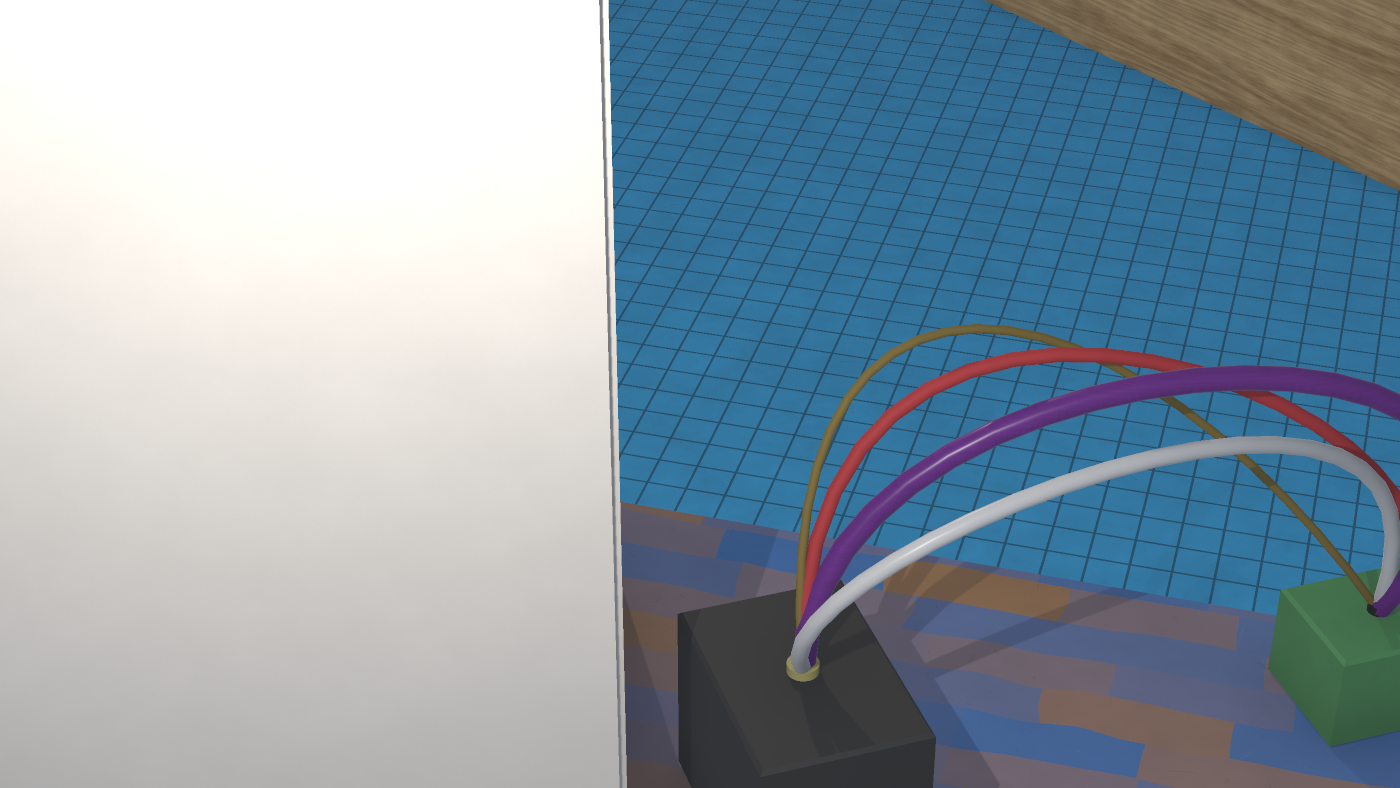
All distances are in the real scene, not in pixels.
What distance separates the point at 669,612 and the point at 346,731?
35.9 cm

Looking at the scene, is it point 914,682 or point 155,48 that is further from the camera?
point 914,682

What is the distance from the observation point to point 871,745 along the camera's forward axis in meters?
1.211

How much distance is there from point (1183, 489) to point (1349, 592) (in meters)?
1.688

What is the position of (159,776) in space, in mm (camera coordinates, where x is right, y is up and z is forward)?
(-240, -170, 1136)

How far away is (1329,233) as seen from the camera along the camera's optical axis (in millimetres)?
3552

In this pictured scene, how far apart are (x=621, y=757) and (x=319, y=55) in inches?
14.64

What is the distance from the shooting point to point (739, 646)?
127.2 cm

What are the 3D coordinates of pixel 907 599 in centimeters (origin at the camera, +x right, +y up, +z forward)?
(11.9, -11.8, 146.9)

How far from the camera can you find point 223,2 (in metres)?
0.931

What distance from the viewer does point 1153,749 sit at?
136.2cm

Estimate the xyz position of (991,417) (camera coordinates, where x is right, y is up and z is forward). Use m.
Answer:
(0.362, -0.029, 3.178)

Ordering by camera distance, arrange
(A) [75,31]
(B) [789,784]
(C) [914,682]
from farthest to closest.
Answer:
1. (C) [914,682]
2. (B) [789,784]
3. (A) [75,31]

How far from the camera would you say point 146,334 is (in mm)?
1008

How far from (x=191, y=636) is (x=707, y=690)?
28.3cm

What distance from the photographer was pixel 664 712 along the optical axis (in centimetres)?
138.7

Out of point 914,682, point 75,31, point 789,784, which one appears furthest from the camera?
point 914,682

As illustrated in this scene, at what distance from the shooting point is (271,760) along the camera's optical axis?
113.5 cm

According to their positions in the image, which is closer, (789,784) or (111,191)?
(111,191)

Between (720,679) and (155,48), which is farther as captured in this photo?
(720,679)

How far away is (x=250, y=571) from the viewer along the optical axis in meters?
1.076

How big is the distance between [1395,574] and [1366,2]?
238.9 cm

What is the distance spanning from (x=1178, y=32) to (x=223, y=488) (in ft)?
9.919
